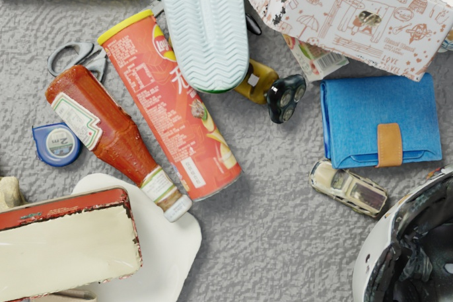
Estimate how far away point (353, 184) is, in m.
0.69
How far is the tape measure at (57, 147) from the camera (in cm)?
71.8
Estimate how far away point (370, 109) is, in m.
0.68
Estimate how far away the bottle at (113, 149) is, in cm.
68.0
